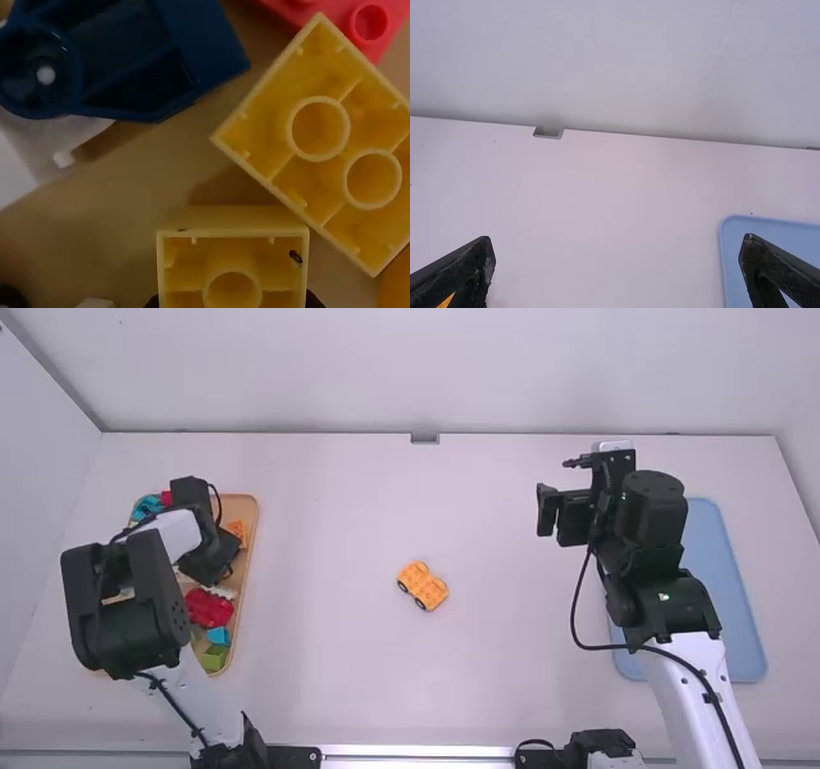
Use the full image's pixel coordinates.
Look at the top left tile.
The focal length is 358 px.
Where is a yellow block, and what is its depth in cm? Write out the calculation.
Location: (233, 270)
Edges: (159, 301), (304, 301)
Apparent size = 304 − 159 = 145 px
Physical size ≈ 3.0 cm
Distance from the camera = focal length × physical size / apparent size = 358 × 3.0 / 145 = 7.4 cm
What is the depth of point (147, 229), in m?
0.097
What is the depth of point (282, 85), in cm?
7.3
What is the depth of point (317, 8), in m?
0.078
